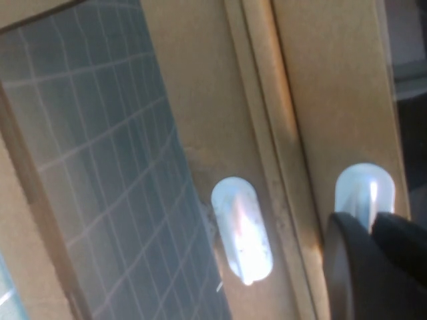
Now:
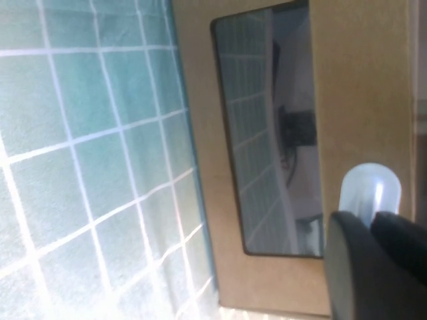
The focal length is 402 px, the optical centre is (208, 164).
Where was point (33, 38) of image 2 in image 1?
out of view
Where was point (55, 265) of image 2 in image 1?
out of view
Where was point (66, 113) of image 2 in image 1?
out of view
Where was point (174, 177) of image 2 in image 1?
out of view
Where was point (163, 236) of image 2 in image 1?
out of view
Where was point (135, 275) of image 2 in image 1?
out of view
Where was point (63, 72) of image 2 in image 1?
out of view
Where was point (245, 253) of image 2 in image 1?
out of view
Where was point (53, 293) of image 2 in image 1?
out of view
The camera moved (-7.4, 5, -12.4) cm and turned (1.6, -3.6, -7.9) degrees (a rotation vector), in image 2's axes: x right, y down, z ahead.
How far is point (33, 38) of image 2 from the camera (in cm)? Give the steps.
In image 1: out of view, so can't triangulate
Depth by eye ≈ 20.2 cm
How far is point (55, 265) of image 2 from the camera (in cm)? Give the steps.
In image 1: out of view, so can't triangulate
Depth by eye ≈ 20.6 cm
